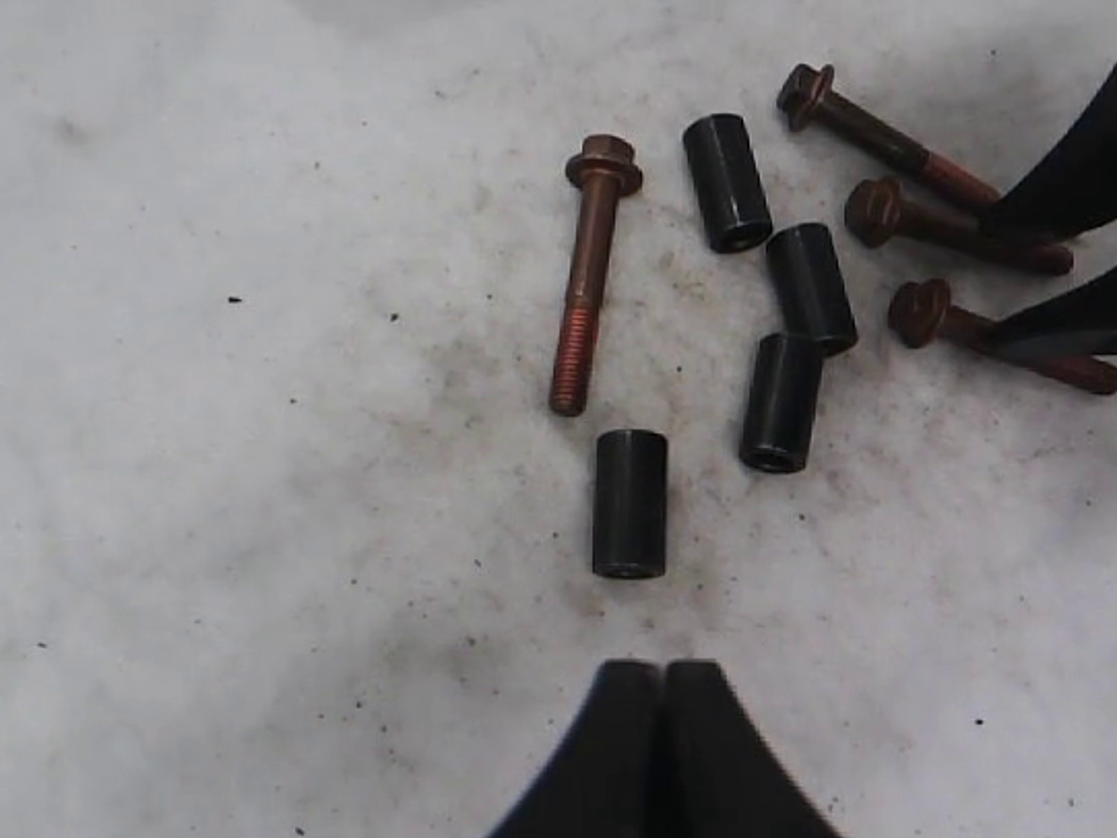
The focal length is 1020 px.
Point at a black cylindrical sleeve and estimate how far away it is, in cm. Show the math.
Pixel: (639, 502)
Edge pixels: (630, 430), (630, 578)
Span in the image = 578 - 430 = 148 px
True span ≈ 3.5 cm
Distance from the camera = focal length × true span / span in the image = 1020 × 3.5 / 148 = 24.1 cm
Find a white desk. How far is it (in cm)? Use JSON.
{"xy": [226, 618], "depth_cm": 21.9}
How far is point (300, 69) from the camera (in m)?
0.261
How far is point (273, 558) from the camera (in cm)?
22.6
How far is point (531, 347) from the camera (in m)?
0.258
